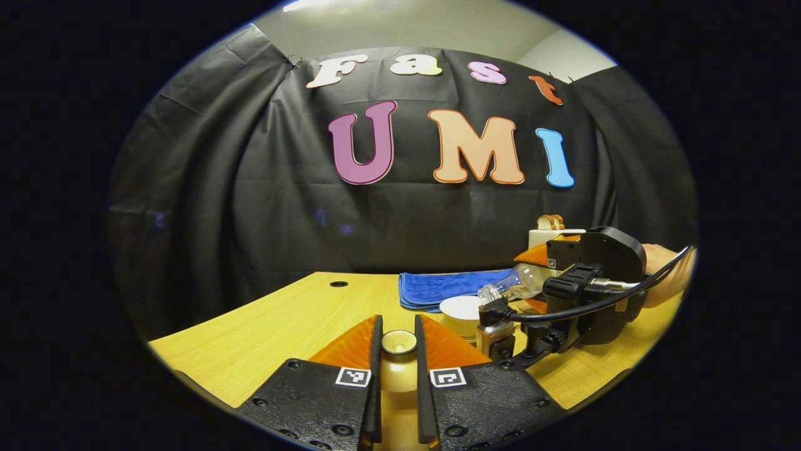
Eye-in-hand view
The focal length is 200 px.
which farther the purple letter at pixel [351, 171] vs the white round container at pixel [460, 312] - the purple letter
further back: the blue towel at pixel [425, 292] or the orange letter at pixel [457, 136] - the orange letter
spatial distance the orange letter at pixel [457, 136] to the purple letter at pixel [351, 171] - 38.4 centimeters
